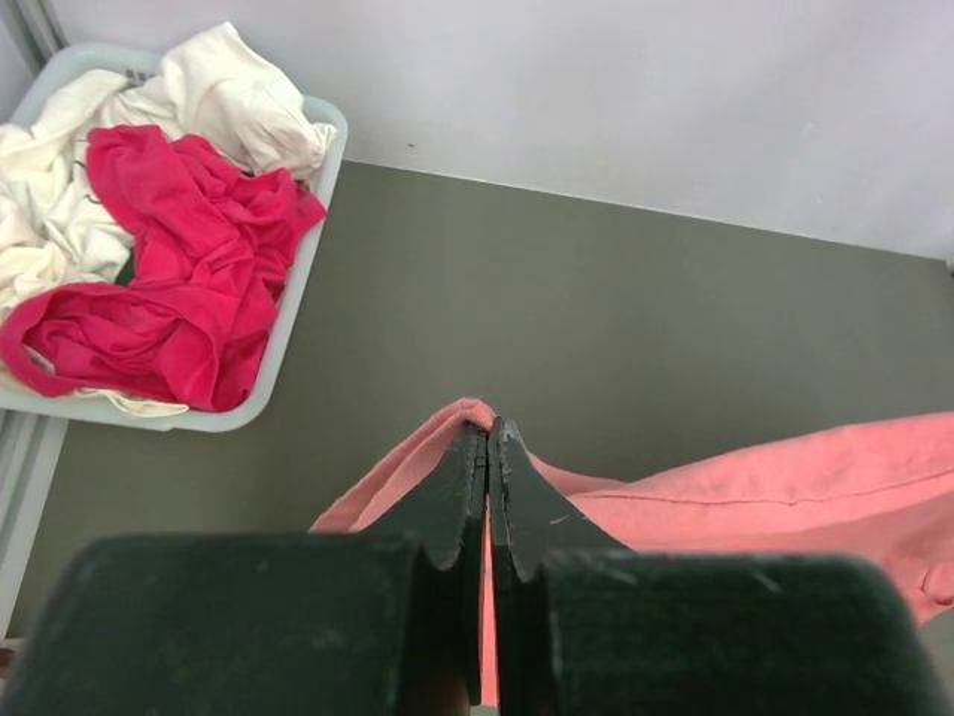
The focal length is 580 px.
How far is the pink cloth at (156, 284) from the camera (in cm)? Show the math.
Real span ~ 20.2 cm
Edge pixels: (113, 388), (214, 149)
Span in pixels = sqrt((214 - 113)**2 + (388 - 149)**2) = 259 px
Distance = focal length * real span / span in pixels = 580 * 20.2 / 259 = 45.2 cm
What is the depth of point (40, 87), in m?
0.504
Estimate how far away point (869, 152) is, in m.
0.680
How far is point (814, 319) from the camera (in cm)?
76.3
